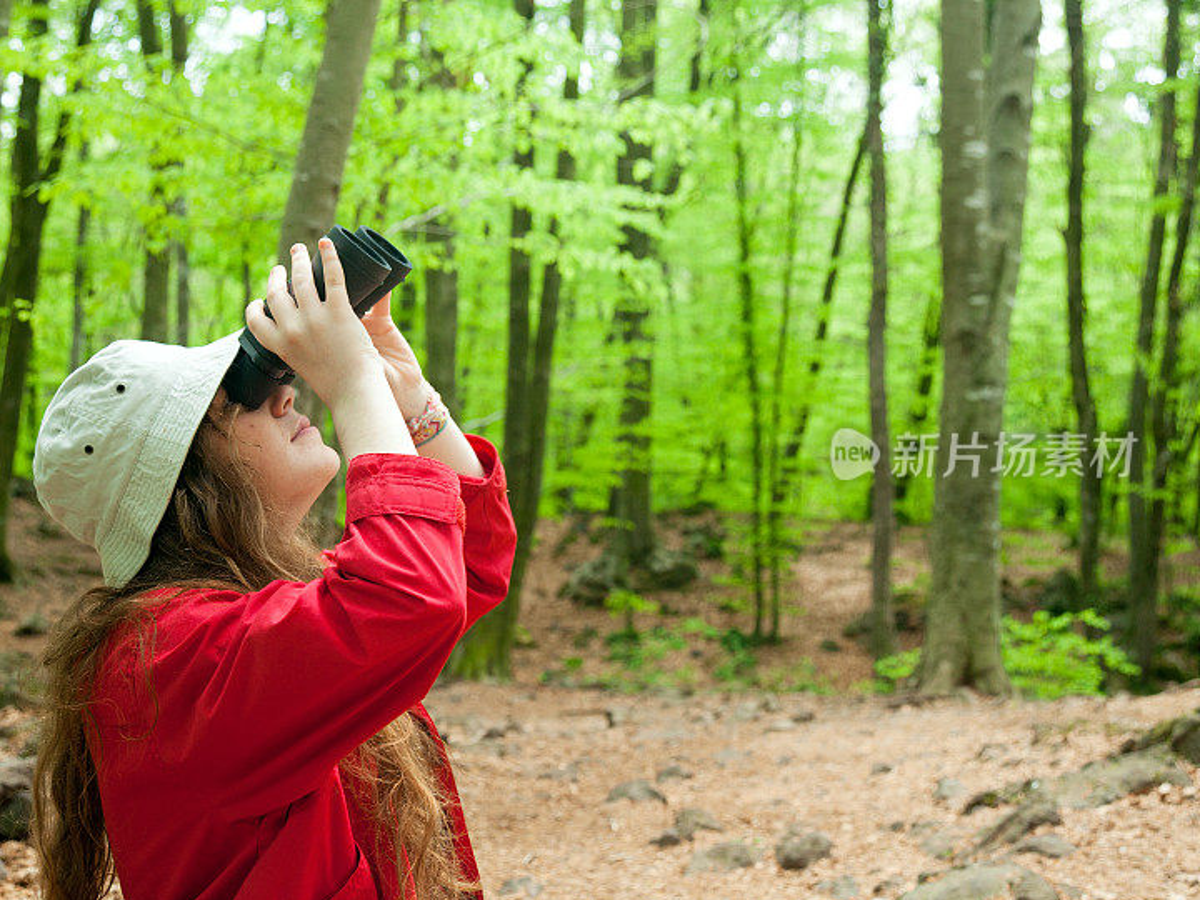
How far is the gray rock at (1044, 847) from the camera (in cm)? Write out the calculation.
Endpoints: (1016, 844), (1074, 852)
Actual span ≈ 20.2 cm
Apparent span = √((1074 − 1016)² + (852 − 844)²) = 59 px
Focal length ≈ 1010 px
Depth = focal length × actual span / apparent span = 1010 × 20.2 / 59 = 345.8 cm
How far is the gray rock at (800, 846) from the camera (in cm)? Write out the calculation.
Endpoints: (774, 849), (832, 849)
Actual span ≈ 23.4 cm
Apparent span = 832 − 774 = 58 px
Depth = focal length × actual span / apparent span = 1010 × 23.4 / 58 = 407.5 cm
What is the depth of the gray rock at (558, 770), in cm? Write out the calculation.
Endpoints: (538, 773), (578, 773)
Actual span ≈ 23.6 cm
Apparent span = 578 − 538 = 40 px
Depth = focal length × actual span / apparent span = 1010 × 23.6 / 40 = 595.9 cm
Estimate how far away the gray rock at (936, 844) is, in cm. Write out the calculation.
Endpoints: (918, 842), (958, 842)
Actual span ≈ 15.6 cm
Apparent span = 958 − 918 = 40 px
Depth = focal length × actual span / apparent span = 1010 × 15.6 / 40 = 393.9 cm
